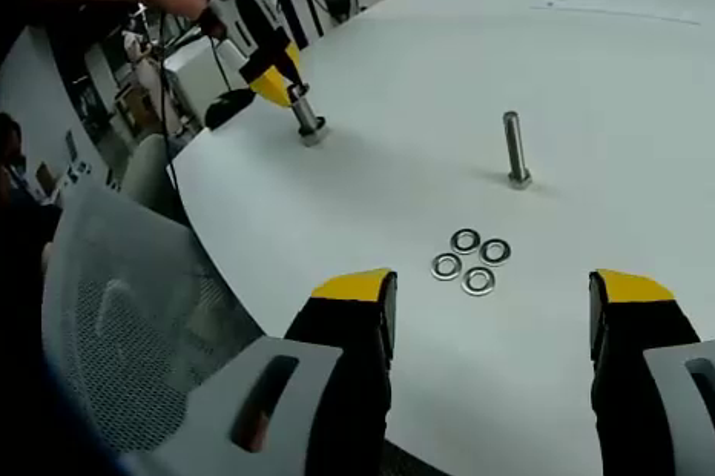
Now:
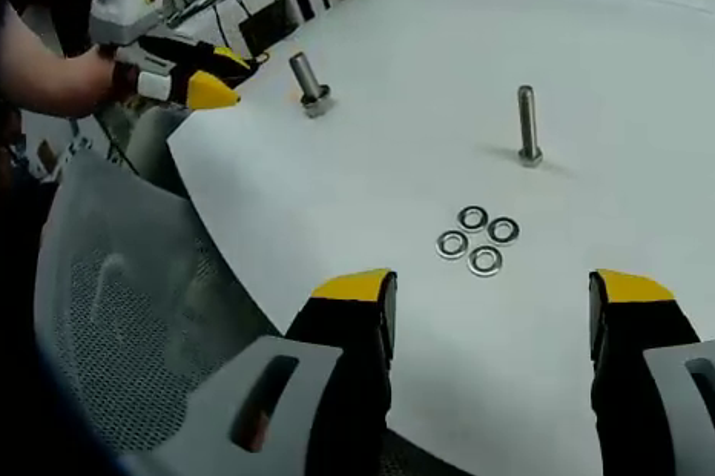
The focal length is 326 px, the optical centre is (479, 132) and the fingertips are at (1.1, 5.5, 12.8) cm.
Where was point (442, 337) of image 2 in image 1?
[443, 351]
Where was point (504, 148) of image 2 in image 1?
[493, 171]
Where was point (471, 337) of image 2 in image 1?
[469, 352]
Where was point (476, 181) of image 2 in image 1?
[467, 205]
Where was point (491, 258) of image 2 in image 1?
[484, 278]
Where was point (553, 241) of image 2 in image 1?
[544, 259]
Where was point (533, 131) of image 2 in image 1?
[520, 154]
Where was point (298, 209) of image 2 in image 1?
[295, 236]
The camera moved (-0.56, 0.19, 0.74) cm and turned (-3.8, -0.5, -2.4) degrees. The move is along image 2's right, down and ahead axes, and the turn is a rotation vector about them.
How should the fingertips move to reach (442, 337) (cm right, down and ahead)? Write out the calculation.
Match in image 1: (443, 351)
Lens distortion: too large to triangulate
Depth ≈ 14.7 cm
Right of the camera ≈ -1.9 cm
Down from the camera ≈ 10.8 cm
Offset = (right, down, depth) − fingertips = (-1.9, 10.8, 14.7) − (1.1, 5.5, 12.8) = (-3.0, 5.3, 1.9) cm
Between the fingers? no
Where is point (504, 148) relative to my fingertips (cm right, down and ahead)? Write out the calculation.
Match in image 1: (493, 171)
Lens distortion: small
Without the rotation = (493, 171) rotated by (3.8, 0.5, 2.4) degrees = (495, 150)
Disparity in x = 495 − 504 = -9 px, too small to triangulate
Depth ≈ 24.4 cm
Right of the camera = (x − centre x) × depth / focal length = (504 − 479) × 24.4 / 326 = 1.9 cm
Down from the camera = (y − centre y) × depth / focal length = (148 − 132) × 24.4 / 326 = 1.2 cm
Offset = (right, down, depth) − fingertips = (1.9, 1.2, 24.4) − (1.1, 5.5, 12.8) = (0.8, -4.3, 11.6) cm
Between the fingers? no
